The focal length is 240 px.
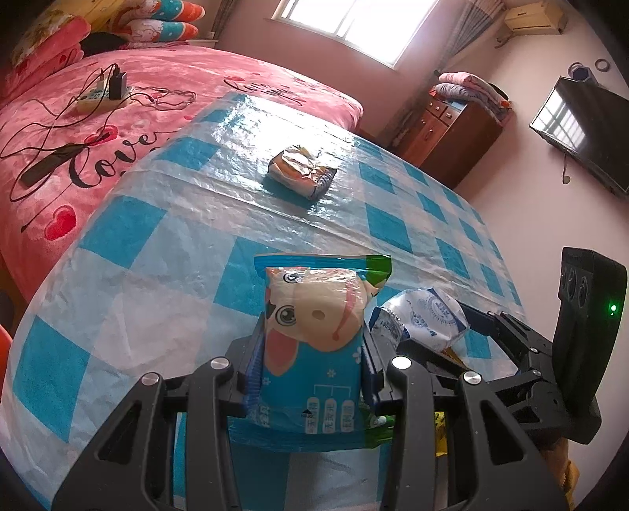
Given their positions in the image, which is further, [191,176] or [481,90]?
[481,90]

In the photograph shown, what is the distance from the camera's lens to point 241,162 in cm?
21.9

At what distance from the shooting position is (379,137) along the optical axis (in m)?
2.266

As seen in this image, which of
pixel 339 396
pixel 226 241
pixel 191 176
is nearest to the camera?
pixel 339 396

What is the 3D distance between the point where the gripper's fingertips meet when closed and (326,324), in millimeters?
36

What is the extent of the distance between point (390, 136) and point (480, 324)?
2531 mm

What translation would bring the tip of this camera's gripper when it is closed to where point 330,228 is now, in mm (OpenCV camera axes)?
(18, -60, 79)

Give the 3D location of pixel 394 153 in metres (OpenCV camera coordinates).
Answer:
(0.800, -0.986, 2.041)

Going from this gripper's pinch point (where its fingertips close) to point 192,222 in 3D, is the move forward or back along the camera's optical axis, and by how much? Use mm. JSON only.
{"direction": "forward", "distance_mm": 24}

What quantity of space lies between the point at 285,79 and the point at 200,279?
123.4 centimetres

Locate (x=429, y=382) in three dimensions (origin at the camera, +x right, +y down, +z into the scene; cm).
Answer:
(3.9, 4.1, 6.5)

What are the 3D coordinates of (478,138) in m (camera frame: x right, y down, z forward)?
(1.067, -0.751, 1.122)

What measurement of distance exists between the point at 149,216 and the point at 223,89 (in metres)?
0.674

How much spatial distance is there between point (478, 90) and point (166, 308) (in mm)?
1722

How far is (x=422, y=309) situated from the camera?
15.7 centimetres

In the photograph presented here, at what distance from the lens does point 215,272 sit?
0.458 feet

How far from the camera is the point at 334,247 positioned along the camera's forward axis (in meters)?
0.197

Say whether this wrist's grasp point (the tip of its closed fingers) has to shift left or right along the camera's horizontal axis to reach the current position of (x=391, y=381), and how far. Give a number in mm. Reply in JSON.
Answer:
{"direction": "right", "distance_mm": 28}

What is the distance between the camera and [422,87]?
1.793 meters

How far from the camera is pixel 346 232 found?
8.52 inches

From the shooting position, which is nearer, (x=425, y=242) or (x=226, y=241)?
(x=226, y=241)

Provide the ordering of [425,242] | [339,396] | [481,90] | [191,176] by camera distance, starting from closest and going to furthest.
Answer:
1. [339,396]
2. [191,176]
3. [425,242]
4. [481,90]

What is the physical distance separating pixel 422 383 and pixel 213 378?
0.069 m

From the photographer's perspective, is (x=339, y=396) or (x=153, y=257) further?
(x=153, y=257)

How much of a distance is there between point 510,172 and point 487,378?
1290 millimetres

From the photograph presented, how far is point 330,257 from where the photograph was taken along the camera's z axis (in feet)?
0.419

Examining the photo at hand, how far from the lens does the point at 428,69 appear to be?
5.362 ft
